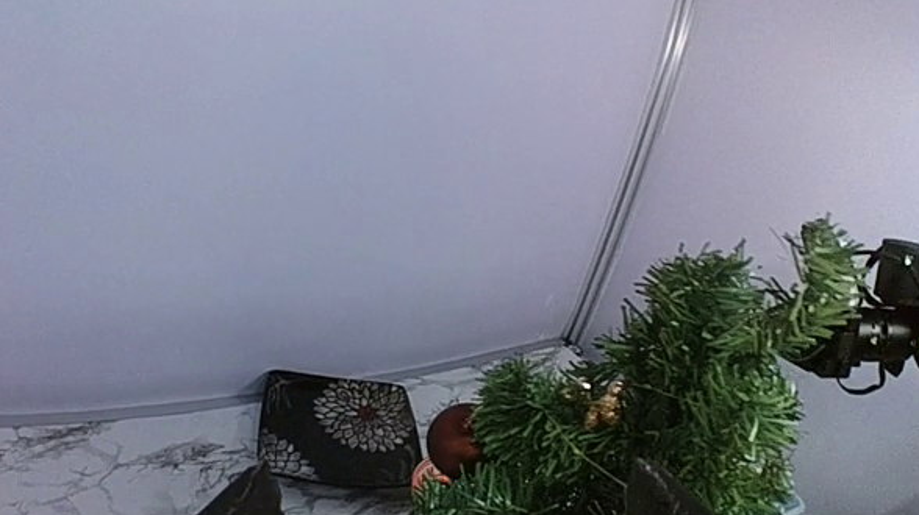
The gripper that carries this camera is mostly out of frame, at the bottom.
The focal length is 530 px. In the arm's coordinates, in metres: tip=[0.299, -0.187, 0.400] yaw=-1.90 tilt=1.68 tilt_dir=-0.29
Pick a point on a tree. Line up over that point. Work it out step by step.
Tree: at (672, 415)
Spot straight below the gripper: below the picture
Gap right in the picture ≈ 0.120 m
Gap up in the picture ≈ 0.112 m
Picture right, in the arm's axes = (cos(yaw), sin(yaw)) = (cos(-1.90), sin(-1.90)) = (-0.323, -0.946)
Picture up, in the arm's axes = (-sin(yaw), cos(yaw)) = (0.946, -0.323)
Move = gap right × picture right + gap up × picture up = 0.120 × (-0.323, -0.946) + 0.112 × (0.946, -0.323) = (0.067, -0.150) m
Target = tip + move = (0.299, -0.187) + (0.067, -0.150) = (0.366, -0.337) m
Length of the move = √(0.067² + (-0.150)²) = 0.164 m
Lined up before moving (within 0.02 m)? 0.164 ≥ 0.02, so no
